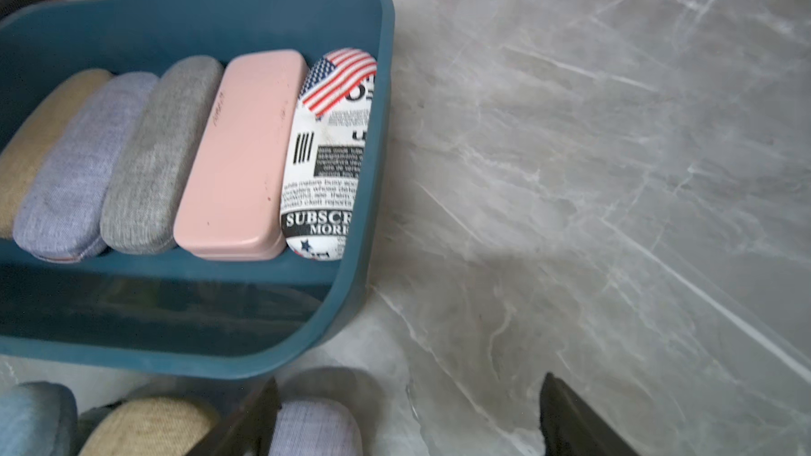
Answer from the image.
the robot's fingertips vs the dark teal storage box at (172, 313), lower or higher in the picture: lower
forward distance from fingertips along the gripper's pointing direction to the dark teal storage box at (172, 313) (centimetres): 10.1
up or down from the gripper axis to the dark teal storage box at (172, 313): down
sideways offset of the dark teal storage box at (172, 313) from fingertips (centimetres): left: 16.1
